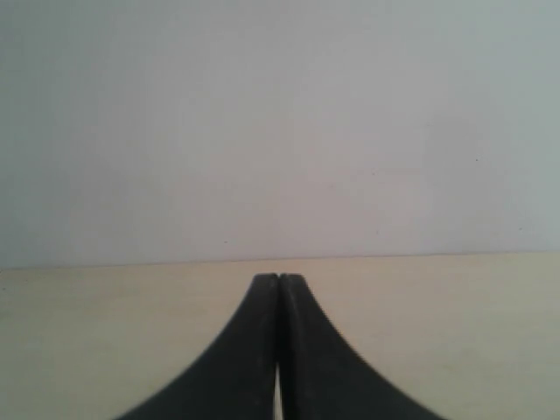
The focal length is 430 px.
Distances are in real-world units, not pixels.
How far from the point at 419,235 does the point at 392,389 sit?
693mm

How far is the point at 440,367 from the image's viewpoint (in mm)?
467

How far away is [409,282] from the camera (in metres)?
0.648

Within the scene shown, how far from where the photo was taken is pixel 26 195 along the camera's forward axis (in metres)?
0.671

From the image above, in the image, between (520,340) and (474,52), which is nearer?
(520,340)

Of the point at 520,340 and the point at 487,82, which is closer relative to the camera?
the point at 520,340

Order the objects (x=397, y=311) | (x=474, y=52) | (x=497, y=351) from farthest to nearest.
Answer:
(x=474, y=52), (x=397, y=311), (x=497, y=351)

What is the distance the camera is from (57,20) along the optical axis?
591mm

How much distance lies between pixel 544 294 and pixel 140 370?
1.783 ft

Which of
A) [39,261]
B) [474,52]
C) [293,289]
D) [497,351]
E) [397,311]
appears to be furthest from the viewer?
[39,261]

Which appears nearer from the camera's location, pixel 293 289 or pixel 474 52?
pixel 293 289

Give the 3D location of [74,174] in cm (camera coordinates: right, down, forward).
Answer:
(-31.1, -2.4, 66.3)

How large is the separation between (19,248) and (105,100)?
0.943ft

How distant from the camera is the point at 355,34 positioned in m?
0.614

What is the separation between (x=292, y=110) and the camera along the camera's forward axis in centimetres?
64.5

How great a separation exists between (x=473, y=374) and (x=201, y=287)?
0.370m

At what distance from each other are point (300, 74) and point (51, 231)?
18.19 inches

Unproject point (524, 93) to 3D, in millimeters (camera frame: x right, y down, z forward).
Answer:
(369, -146, 653)

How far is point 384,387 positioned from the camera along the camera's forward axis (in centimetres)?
6.8

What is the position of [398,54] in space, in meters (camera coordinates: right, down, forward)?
(0.174, -0.196, 0.626)

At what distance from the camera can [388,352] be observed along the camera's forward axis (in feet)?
1.613

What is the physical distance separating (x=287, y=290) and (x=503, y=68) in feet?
2.168

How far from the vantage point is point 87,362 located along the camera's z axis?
0.481m
